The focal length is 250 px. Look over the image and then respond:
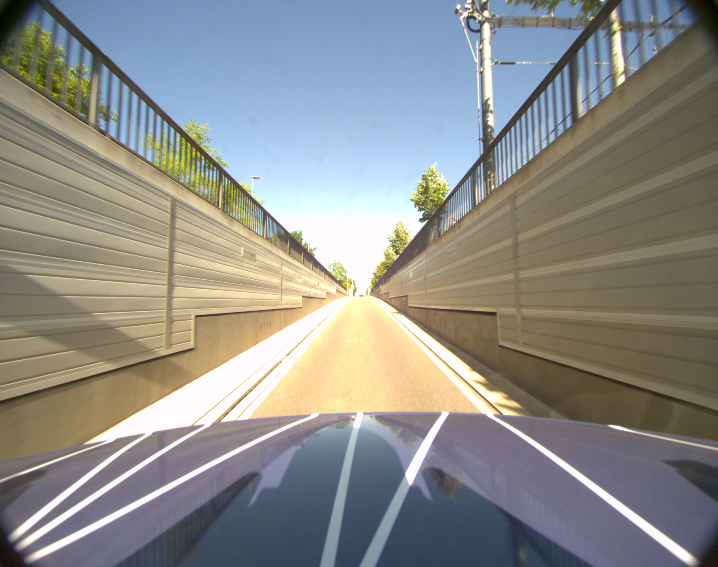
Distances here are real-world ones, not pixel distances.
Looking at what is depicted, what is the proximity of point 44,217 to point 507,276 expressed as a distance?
511 cm

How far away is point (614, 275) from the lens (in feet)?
6.88

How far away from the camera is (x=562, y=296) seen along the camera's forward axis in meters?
2.65

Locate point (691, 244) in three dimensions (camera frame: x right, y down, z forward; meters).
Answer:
(2.11, -0.27, 1.61)

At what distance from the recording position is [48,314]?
2211mm

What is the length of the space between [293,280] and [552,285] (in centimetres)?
874

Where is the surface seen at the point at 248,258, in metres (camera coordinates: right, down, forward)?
(-2.71, -0.68, 6.11)

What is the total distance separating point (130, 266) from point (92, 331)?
2.63ft

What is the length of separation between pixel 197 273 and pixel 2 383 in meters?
2.48

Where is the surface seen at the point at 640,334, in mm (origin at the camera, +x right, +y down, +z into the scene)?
(2113, 362, 1899)

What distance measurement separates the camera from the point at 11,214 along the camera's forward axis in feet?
6.51

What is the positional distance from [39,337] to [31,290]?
41 cm

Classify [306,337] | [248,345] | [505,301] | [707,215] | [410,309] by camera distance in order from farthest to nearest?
[410,309] > [306,337] > [248,345] > [505,301] > [707,215]

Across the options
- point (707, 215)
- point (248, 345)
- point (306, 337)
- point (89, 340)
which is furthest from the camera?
point (306, 337)

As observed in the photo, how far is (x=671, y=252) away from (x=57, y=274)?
4.89m

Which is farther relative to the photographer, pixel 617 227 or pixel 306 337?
pixel 306 337

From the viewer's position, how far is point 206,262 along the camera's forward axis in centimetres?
449

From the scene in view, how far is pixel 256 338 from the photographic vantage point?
6.49 m

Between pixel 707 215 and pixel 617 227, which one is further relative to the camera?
pixel 617 227

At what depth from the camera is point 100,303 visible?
2.65 m

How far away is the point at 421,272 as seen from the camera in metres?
8.93

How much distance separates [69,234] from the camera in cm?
238

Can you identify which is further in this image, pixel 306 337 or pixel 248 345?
pixel 306 337
